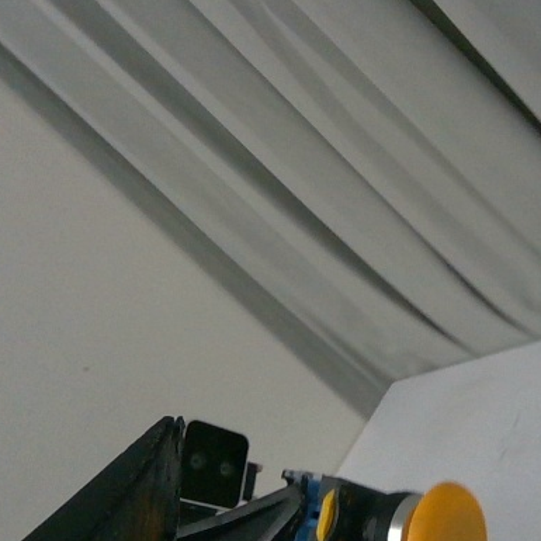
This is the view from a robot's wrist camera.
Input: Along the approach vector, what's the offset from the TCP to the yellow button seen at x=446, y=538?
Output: 37 millimeters forward.
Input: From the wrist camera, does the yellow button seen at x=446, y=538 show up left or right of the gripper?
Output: For the yellow button seen at x=446, y=538, it's right.
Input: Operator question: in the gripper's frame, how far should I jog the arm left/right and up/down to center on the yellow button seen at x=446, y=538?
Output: Shift 24 millimeters right and 84 millimeters down.
